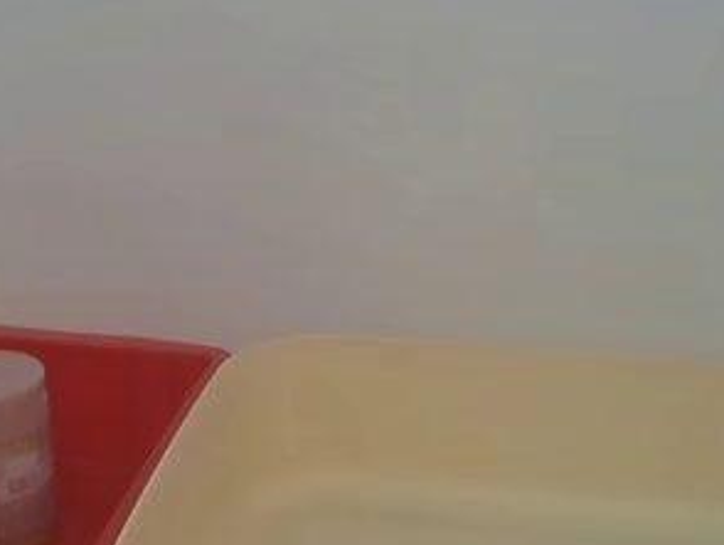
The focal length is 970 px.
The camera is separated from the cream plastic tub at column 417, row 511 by 418 mm.
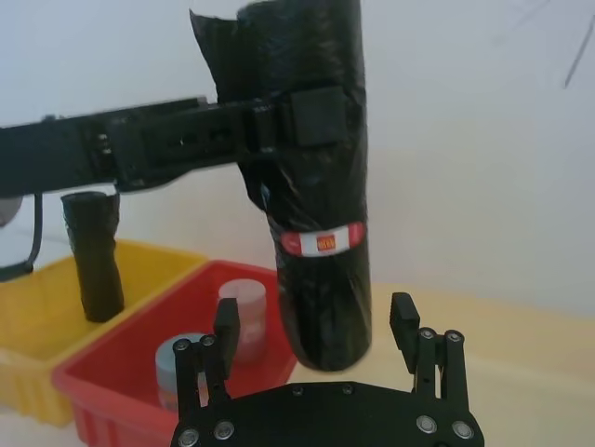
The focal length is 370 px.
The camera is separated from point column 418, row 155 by 401 mm.
